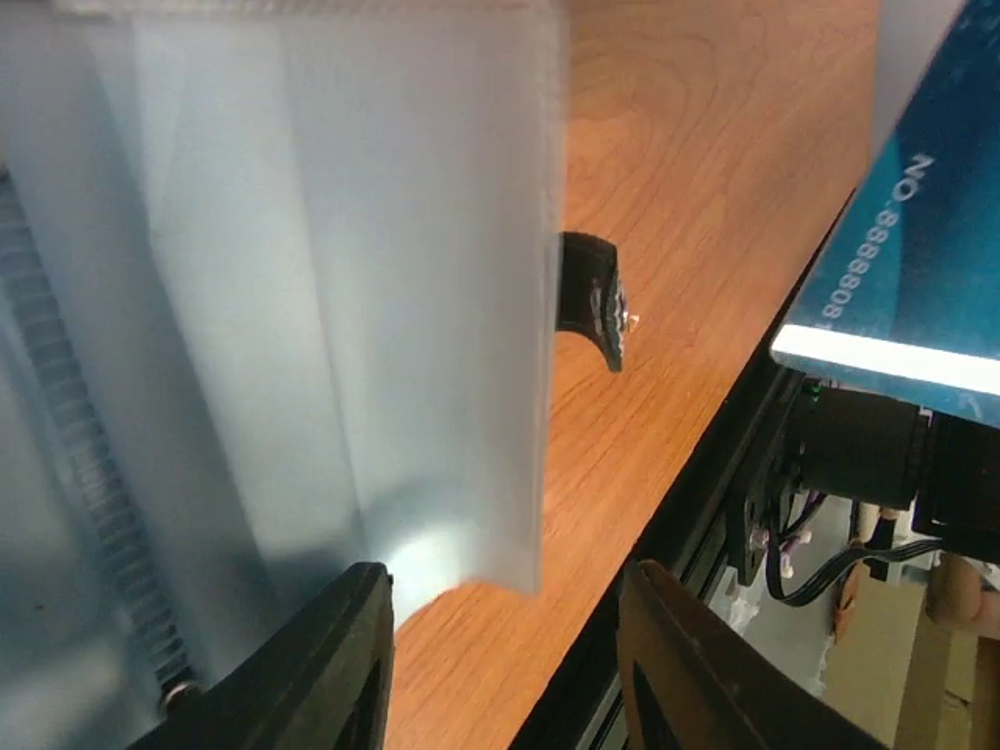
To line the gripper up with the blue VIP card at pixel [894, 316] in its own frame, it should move 5 centimeters right and 4 centimeters up.
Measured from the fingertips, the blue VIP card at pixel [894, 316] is 7 centimeters away.
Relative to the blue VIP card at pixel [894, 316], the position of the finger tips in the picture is lower.
